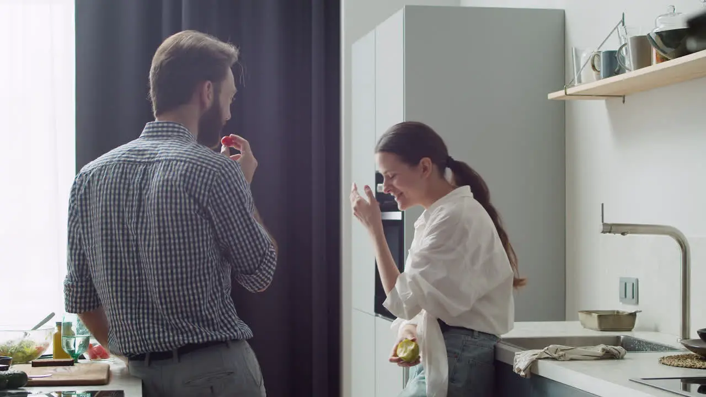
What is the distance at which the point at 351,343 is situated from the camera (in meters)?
4.06

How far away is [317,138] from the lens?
431cm

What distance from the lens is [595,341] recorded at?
2.33 metres

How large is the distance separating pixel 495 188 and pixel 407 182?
0.95 metres

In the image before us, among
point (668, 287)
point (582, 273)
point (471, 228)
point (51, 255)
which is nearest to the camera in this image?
point (471, 228)

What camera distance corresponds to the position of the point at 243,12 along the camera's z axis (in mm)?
4289

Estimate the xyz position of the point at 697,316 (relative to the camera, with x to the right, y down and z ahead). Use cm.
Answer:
(98, 34, 223)

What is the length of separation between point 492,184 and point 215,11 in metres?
1.99

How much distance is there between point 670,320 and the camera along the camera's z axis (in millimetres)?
2354

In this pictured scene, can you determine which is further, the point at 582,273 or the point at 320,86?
the point at 320,86

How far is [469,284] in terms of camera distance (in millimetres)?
1965

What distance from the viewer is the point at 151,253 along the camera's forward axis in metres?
1.57

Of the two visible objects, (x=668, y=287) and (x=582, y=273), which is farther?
(x=582, y=273)

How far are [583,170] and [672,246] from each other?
657 millimetres

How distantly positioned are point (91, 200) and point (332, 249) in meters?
2.80

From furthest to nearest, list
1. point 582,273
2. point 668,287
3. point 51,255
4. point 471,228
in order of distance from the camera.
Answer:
1. point 51,255
2. point 582,273
3. point 668,287
4. point 471,228

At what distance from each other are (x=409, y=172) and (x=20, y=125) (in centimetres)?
261

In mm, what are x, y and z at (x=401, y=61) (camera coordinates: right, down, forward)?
(192, -545, 3115)

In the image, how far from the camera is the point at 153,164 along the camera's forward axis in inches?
63.3

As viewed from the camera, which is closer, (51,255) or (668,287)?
(668,287)

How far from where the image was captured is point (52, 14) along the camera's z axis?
4055 millimetres

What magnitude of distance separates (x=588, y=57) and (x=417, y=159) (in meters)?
0.81

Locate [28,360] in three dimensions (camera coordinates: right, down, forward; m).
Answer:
(-0.82, 0.41, 1.97)
